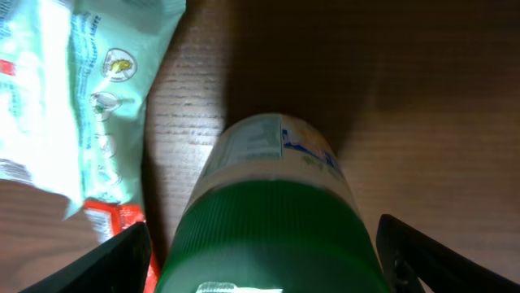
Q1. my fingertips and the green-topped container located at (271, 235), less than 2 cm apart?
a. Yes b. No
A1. b

